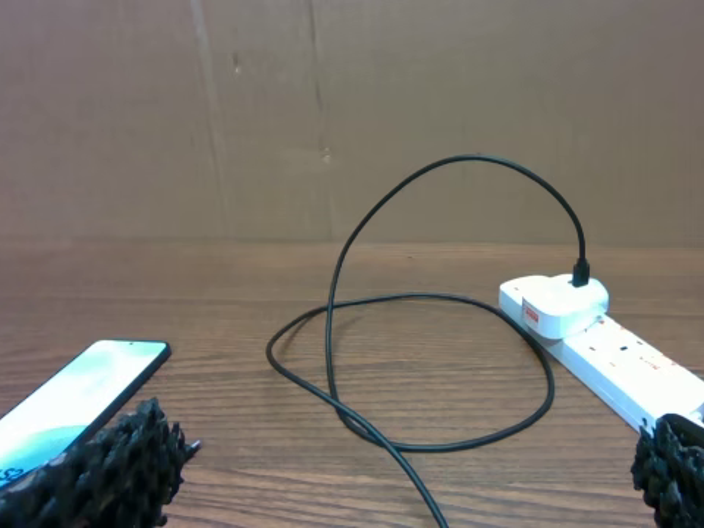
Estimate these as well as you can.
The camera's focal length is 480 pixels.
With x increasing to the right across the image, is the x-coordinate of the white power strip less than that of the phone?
no
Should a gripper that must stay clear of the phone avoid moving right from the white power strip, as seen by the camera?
no
